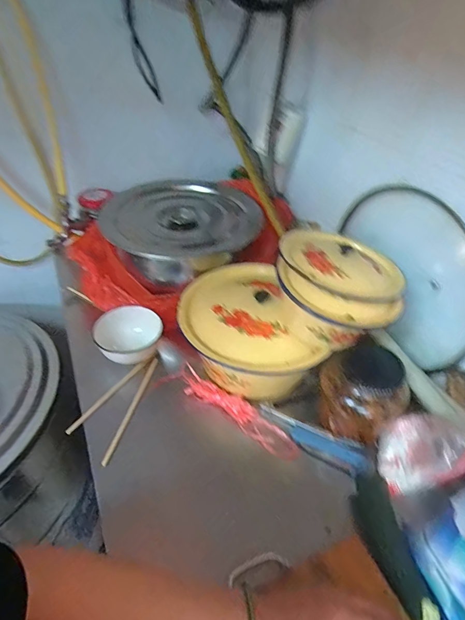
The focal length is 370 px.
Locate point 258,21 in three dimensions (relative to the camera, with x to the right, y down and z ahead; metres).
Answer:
(0.051, -0.572, 0.743)

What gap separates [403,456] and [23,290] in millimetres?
894

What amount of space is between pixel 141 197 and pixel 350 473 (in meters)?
0.62

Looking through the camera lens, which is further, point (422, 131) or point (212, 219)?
point (212, 219)

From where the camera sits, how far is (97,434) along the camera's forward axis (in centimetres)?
56.4

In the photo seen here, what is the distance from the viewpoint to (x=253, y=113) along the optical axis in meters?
0.87

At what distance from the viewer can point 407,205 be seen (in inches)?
22.45

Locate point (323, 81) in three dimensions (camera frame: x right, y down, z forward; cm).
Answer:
(15.9, -39.9, 65.3)

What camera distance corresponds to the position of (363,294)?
0.47m

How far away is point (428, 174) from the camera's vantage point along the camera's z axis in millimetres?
531

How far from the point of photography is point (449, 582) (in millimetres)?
397

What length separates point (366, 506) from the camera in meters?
0.48

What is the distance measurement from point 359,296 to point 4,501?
0.61 metres

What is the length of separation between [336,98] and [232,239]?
0.983 feet

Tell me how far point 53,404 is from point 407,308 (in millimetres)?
620

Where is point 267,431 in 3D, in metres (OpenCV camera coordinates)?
(0.051, 0.178, 0.550)

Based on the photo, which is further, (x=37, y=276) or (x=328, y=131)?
(x=37, y=276)

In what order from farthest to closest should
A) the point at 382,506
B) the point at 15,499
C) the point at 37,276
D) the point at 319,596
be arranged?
the point at 37,276 > the point at 15,499 > the point at 382,506 > the point at 319,596

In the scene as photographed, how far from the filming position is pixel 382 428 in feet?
1.77

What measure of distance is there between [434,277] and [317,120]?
0.36 metres

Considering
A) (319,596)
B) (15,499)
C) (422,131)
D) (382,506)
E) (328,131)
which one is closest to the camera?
(319,596)

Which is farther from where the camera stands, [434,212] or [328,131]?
[328,131]

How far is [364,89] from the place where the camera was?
0.60 m
